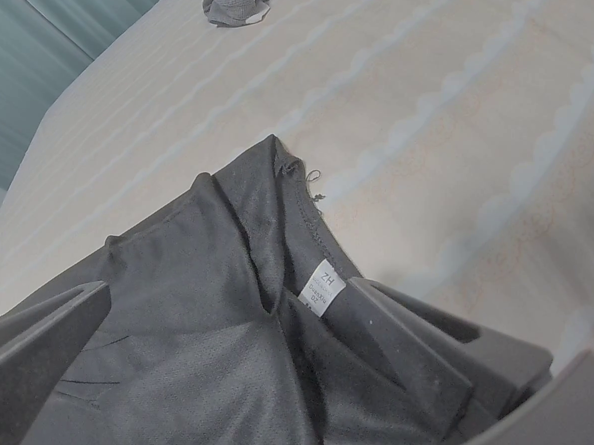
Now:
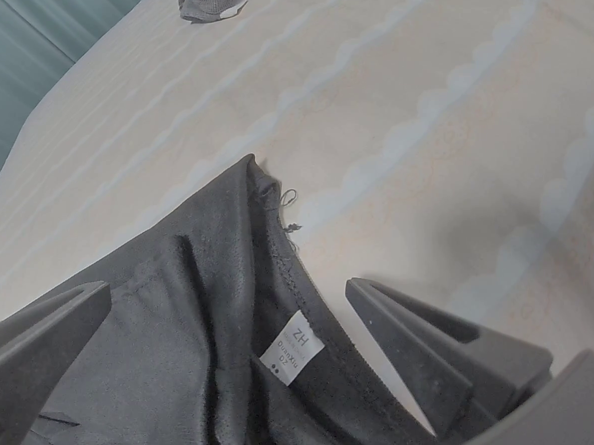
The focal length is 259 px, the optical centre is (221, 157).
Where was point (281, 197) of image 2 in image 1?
[306, 174]
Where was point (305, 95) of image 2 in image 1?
[326, 95]
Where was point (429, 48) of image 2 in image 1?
[429, 57]
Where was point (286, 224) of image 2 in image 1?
[312, 194]
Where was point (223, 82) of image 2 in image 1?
[253, 82]
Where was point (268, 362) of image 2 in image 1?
[303, 299]
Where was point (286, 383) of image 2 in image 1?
[318, 314]
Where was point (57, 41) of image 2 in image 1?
[76, 39]
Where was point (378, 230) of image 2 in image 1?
[385, 198]
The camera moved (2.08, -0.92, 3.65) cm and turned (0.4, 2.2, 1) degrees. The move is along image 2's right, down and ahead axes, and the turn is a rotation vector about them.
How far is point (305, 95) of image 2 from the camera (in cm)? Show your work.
Match in image 1: (326, 95)
Lens distortion: too large to triangulate
Estimated depth ≈ 17.2 cm
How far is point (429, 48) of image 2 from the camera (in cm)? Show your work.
Match in image 1: (429, 57)
Lens distortion: too large to triangulate
Estimated depth ≈ 13.2 cm
